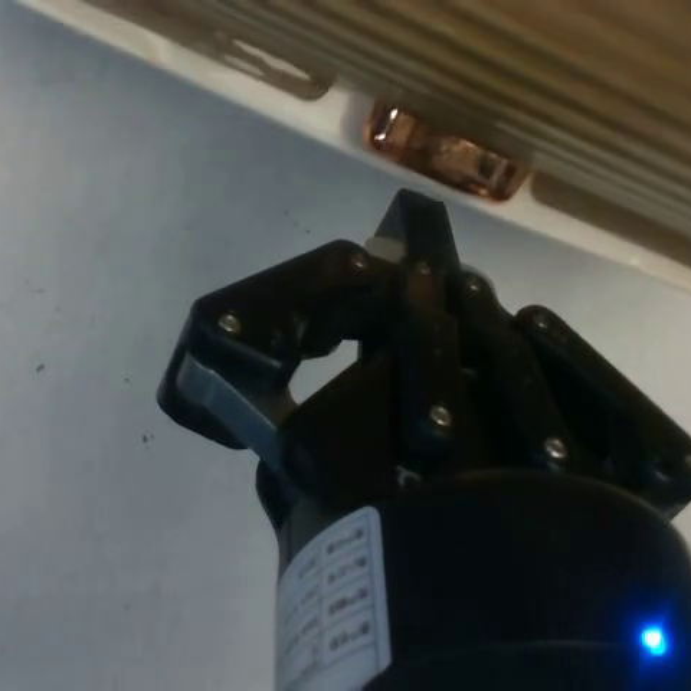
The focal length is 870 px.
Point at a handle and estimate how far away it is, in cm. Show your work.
Pixel: (445, 151)
Endpoints: (368, 121), (519, 188)
Apparent span = sqrt((519 - 368)^2 + (188 - 121)^2) = 165 px
Actual span: about 4.7 cm
Distance from the camera = focal length * actual span / apparent span = 870 * 4.7 / 165 = 24.8 cm
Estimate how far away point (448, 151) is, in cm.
23.5
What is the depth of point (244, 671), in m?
0.479
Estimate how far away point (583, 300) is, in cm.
41.7
